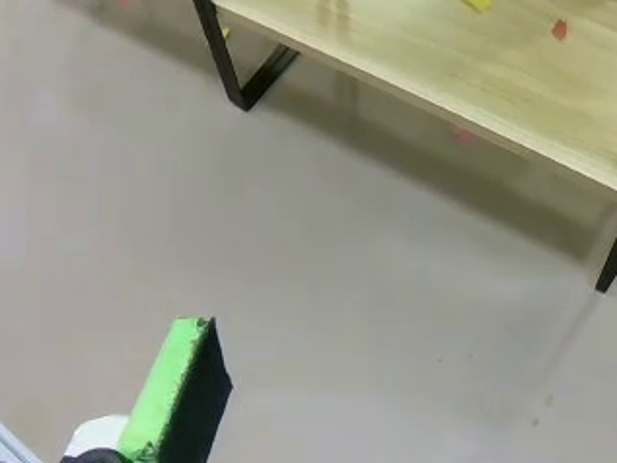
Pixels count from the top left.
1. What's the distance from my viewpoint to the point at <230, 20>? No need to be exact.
59 cm
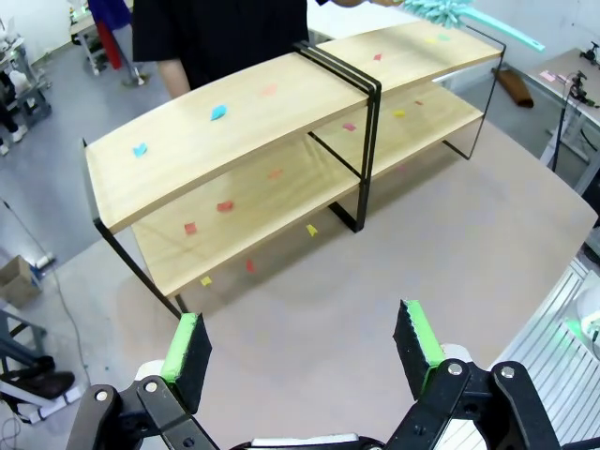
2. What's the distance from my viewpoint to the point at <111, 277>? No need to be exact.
161 cm
